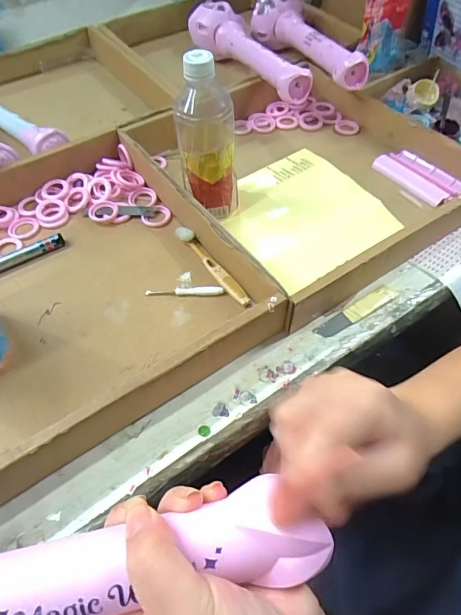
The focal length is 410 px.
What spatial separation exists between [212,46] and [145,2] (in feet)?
1.47

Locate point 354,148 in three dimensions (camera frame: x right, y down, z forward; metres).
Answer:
(0.186, -0.238, 0.618)

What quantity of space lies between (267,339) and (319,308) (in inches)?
2.52

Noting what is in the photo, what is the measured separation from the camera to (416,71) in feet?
2.21

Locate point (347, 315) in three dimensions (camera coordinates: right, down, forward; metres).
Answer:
(0.127, 0.009, 0.445)

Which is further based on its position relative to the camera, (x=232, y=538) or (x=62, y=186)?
(x=62, y=186)

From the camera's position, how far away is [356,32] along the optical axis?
0.74m

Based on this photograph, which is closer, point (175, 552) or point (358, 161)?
point (175, 552)

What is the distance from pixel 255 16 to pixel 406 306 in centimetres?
62.7

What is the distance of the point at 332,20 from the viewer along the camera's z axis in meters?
0.75

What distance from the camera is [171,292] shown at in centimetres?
46.2

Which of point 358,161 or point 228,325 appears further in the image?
point 358,161

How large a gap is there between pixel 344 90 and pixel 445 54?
215mm

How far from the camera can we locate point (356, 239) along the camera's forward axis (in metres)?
0.52

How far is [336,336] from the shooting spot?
0.43m

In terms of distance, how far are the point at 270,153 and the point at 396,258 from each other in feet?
0.87

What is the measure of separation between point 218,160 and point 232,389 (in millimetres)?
250

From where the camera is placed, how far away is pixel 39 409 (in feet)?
1.27

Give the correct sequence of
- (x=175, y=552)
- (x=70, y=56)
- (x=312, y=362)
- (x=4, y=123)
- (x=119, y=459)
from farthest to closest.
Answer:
(x=70, y=56)
(x=4, y=123)
(x=312, y=362)
(x=119, y=459)
(x=175, y=552)

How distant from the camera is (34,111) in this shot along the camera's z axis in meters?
0.67

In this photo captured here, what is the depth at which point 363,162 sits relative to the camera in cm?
59.3

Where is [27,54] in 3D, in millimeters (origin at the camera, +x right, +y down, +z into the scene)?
(-355, -442, 721)

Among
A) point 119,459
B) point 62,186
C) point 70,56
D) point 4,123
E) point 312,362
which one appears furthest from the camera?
point 70,56
